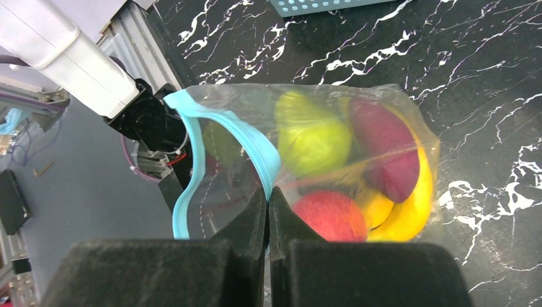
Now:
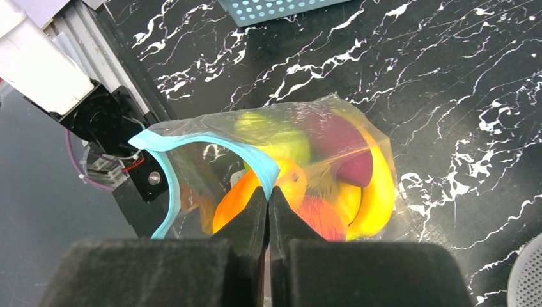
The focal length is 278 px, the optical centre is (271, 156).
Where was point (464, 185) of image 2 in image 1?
[527, 198]
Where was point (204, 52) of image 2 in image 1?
[244, 48]
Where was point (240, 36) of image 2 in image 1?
[279, 31]
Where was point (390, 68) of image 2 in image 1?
[442, 62]
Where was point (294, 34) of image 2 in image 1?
[336, 27]
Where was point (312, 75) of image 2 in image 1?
[354, 72]
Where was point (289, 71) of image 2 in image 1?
[329, 67]
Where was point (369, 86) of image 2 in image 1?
[417, 83]
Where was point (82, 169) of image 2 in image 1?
[133, 161]
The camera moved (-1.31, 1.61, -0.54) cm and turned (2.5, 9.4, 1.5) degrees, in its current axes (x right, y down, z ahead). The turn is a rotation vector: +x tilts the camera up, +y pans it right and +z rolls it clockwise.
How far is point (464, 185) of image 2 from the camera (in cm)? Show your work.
Same point in image 1: (527, 198)
Lens distortion: small
Corrected for the turn = (527, 198) rotated by (-2.5, -9.4, -1.5) degrees = (455, 199)
Parallax in y = 199 - 185 = 14 px
Pixels from centre = 199 - 156 = 43 px
Depth = (focal length * move down - pixels from centre * move ahead) / parallax = (278 * 1.61 - 43 * (-0.54)) / 14 = (447.58 - (-23.22)) / 14 = 470.8 / 14 = 33.6 cm
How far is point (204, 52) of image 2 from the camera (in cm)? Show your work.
Same point in image 1: (244, 48)
Lens distortion: small
Corrected for the turn = (244, 48) rotated by (-2.5, -9.4, -1.5) degrees = (195, 60)
Parallax in x = 195 - 204 = -9 px, too small to triangulate
Depth by eye ~ 44.3 cm
